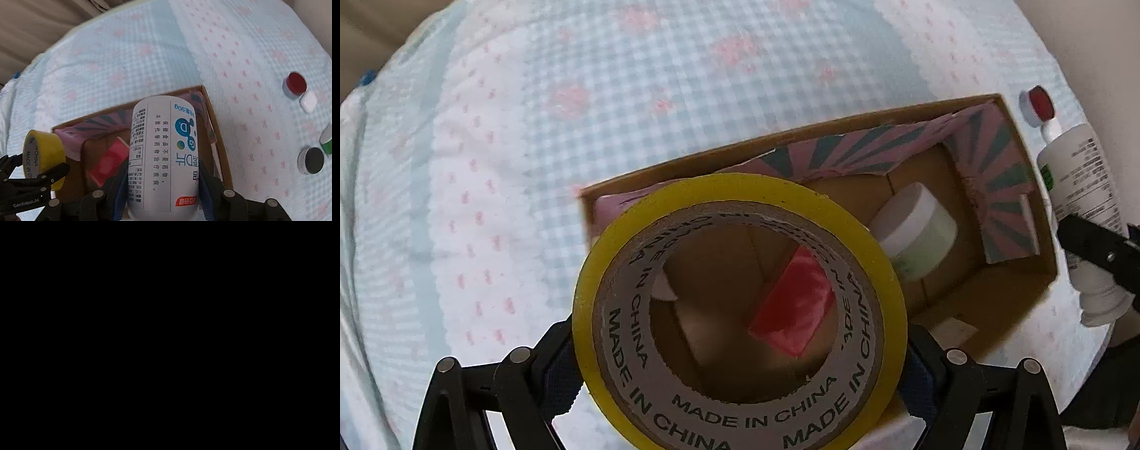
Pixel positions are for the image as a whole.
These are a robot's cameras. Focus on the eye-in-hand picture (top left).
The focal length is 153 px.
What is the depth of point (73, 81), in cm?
40.6
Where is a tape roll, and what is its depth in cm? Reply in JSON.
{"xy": [45, 155], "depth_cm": 15.7}
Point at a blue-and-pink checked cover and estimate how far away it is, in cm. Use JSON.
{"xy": [261, 55], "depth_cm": 28.4}
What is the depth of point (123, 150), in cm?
27.4
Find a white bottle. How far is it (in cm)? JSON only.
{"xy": [161, 155], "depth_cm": 9.6}
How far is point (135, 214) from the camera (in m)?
0.088
